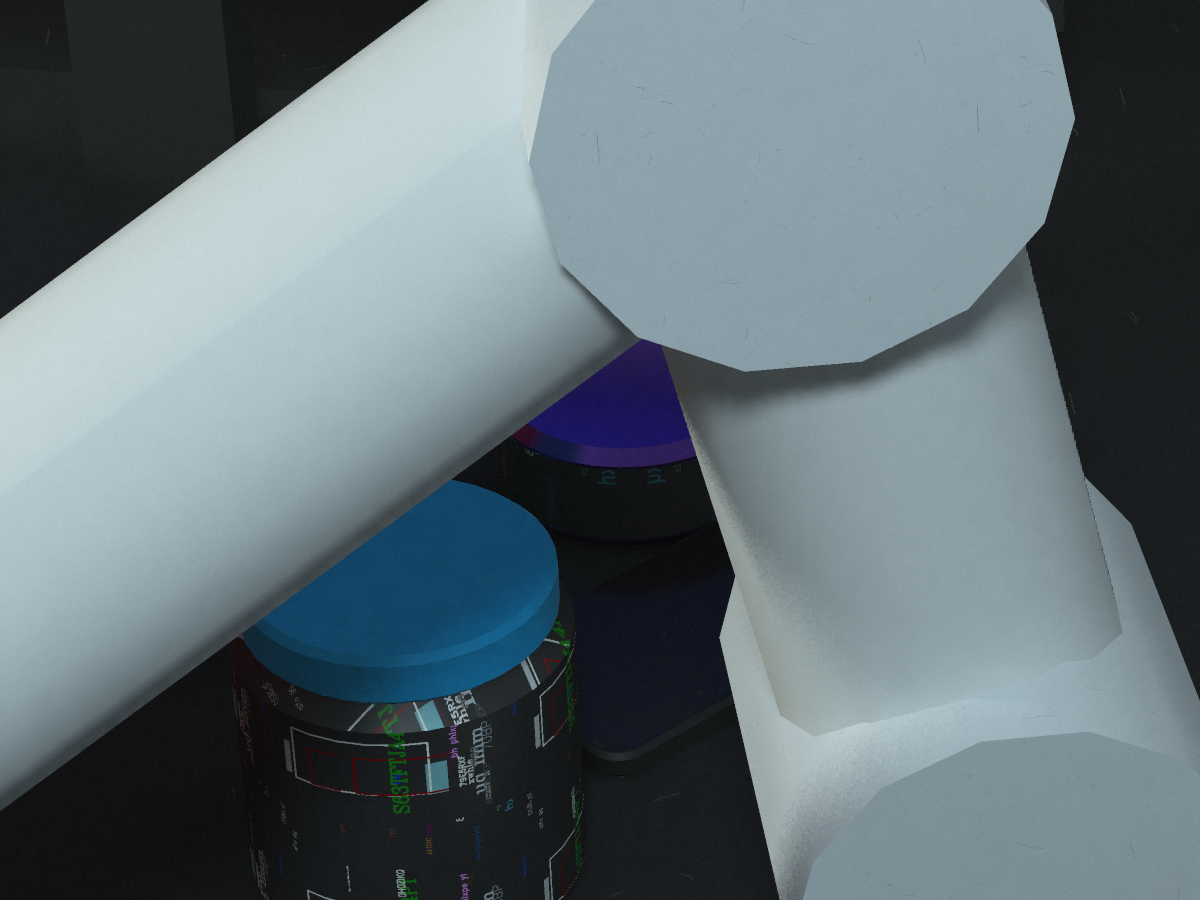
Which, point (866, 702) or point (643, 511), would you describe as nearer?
point (866, 702)

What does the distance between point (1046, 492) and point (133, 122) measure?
588 millimetres

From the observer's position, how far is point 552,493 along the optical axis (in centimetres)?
120.4

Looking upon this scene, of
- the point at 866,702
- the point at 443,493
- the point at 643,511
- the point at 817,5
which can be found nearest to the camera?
the point at 817,5

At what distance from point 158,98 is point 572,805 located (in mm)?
385

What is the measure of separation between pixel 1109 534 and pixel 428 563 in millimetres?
195

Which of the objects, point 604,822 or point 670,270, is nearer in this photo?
point 670,270

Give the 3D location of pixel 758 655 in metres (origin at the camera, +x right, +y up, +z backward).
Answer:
(0.036, -0.046, -0.917)

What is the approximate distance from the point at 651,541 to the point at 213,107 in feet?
0.810

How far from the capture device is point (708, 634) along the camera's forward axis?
3.802 ft

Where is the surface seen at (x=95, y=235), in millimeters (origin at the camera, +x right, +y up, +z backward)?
(-169, 72, -1354)

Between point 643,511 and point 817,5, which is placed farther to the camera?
point 643,511

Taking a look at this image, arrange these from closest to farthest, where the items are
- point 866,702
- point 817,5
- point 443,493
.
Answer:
point 817,5 → point 866,702 → point 443,493

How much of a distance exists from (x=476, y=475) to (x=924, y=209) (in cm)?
49.2

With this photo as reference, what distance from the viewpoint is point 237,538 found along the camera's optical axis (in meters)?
0.778

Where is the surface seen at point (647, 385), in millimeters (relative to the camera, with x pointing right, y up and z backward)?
(14, 19, -1219)

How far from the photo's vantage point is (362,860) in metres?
1.035

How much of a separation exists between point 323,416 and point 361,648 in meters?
0.242

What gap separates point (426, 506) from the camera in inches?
41.61

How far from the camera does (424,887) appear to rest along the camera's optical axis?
1.039m

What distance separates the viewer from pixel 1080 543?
858 millimetres

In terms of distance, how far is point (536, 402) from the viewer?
0.796 m

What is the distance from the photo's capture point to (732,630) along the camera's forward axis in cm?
94.4
